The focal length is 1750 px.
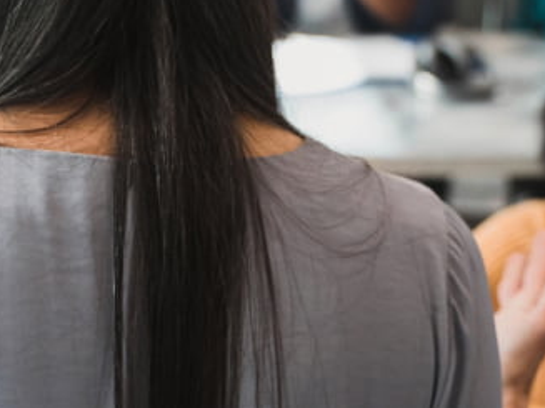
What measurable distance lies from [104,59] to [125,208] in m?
0.08

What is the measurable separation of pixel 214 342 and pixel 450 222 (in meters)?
0.14

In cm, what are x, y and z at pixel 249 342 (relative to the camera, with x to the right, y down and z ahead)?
(-1, 7, 86)

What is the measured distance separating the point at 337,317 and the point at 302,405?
5 centimetres

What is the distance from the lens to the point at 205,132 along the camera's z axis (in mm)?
848

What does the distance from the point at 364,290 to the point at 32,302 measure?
16cm

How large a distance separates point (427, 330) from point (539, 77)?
2737mm

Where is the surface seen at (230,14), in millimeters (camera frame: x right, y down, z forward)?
(-21, -94, 874)

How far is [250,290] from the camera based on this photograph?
86 centimetres

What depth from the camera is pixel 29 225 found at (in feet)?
2.73

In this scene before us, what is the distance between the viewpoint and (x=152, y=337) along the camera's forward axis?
2.78 feet

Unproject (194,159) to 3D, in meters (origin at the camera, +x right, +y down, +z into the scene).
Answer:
(-0.04, -0.02, 0.84)

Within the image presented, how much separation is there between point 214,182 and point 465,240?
14 cm

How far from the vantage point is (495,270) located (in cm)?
212

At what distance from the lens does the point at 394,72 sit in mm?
3498

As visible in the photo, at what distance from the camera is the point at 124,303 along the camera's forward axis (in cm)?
84

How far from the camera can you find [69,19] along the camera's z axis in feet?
2.77

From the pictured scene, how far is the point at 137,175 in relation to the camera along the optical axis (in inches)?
32.9
